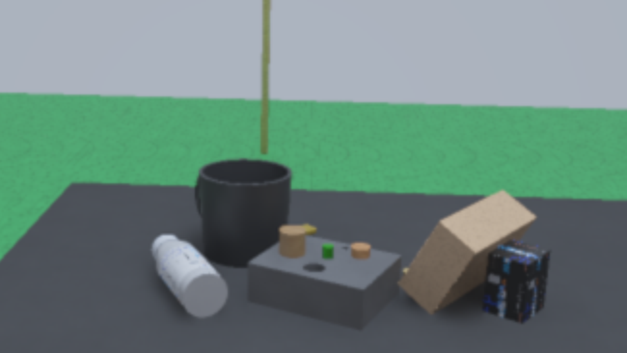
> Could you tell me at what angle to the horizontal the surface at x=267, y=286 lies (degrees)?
90
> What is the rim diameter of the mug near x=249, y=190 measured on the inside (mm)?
91
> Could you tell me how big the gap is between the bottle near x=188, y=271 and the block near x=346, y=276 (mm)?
27
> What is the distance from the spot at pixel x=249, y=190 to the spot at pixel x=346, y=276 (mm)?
147
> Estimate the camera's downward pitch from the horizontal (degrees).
17
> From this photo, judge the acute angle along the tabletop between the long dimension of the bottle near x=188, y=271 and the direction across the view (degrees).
64
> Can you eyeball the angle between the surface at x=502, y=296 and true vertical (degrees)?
0
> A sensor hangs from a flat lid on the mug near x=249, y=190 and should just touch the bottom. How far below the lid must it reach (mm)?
87
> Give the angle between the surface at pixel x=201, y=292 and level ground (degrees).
90
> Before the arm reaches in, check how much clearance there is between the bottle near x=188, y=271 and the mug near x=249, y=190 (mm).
32
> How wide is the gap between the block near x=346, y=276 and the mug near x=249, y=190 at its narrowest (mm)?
21
